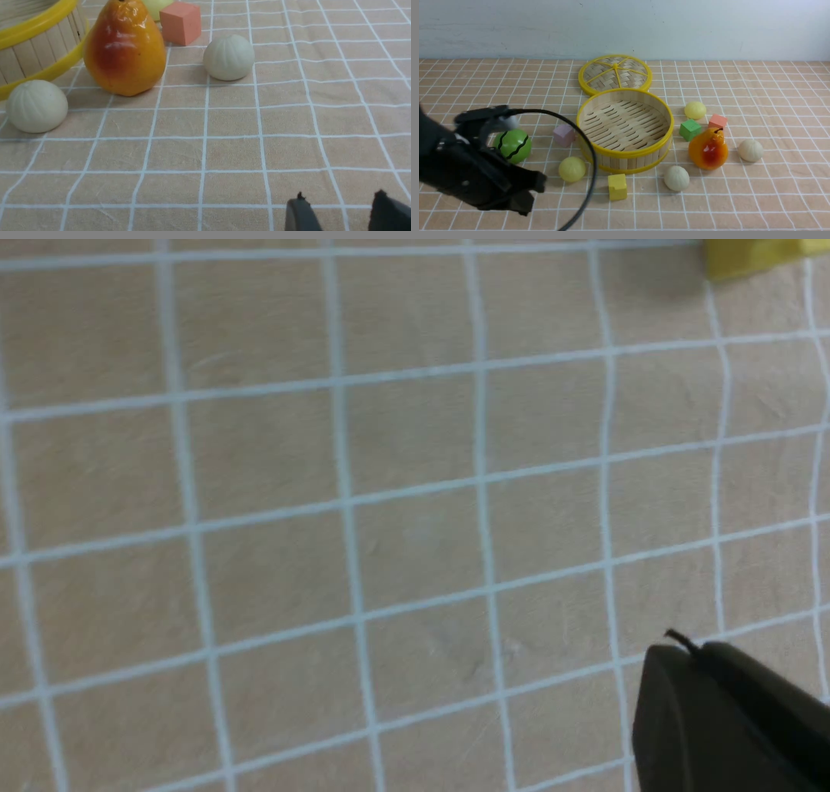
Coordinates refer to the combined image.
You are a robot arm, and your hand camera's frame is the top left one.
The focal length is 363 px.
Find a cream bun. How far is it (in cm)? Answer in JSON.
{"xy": [229, 56], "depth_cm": 34.5}
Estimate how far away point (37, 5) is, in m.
0.474
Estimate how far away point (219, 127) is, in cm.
31.7
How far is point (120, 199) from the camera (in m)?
0.269
